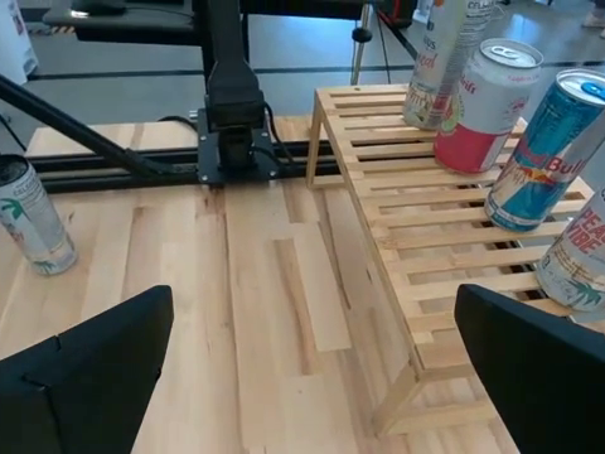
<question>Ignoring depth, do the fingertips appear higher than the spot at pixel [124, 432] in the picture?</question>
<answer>Yes.</answer>
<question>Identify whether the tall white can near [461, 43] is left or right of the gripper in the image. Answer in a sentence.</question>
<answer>The lateral correction needed for the tall white can near [461, 43] is to the right.</answer>
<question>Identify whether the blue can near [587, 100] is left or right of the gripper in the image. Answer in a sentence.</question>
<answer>The lateral correction needed for the blue can near [587, 100] is to the right.</answer>
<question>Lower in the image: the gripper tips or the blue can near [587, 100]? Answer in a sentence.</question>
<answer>The gripper tips are lower in the image.</answer>
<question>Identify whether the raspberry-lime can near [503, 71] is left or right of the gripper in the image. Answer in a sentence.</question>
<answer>The lateral correction needed for the raspberry-lime can near [503, 71] is to the right.</answer>
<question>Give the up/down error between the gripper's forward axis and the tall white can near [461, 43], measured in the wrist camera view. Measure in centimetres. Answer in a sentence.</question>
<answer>In the end effector frame, the vertical misalignment between the approach axis and the tall white can near [461, 43] is 8.8 cm up.</answer>
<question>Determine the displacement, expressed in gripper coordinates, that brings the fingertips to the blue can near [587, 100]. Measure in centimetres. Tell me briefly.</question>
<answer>It's 20.7 cm right, 4.1 cm up and 20.4 cm forward.</answer>
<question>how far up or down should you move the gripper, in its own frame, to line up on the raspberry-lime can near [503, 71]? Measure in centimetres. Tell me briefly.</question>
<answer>Move 6.1 cm up.</answer>
